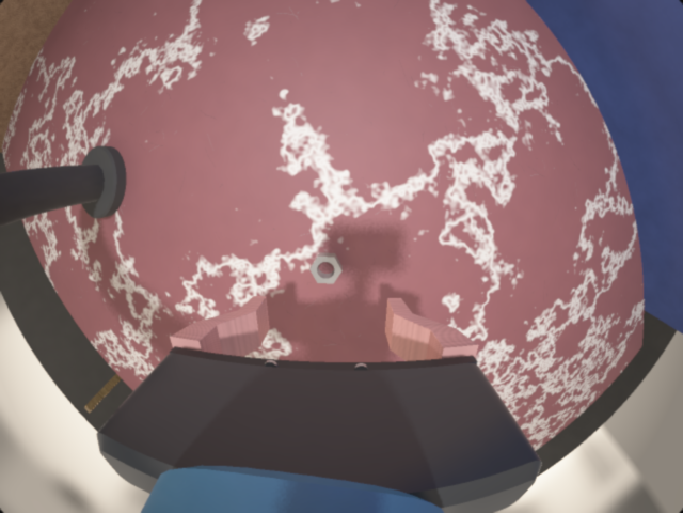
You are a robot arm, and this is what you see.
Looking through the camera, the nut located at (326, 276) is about 24.8 centimeters away.
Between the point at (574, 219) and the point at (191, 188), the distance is 44.0 centimeters.
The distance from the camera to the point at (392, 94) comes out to 20.8 centimeters.
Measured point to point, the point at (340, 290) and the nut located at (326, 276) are 2.3 centimeters apart.
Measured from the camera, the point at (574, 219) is 23.3 centimeters away.
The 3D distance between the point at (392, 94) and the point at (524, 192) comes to 17.0 centimeters.
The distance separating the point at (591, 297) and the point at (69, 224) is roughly 78.4 centimeters.
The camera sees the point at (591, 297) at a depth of 26.1 centimeters.
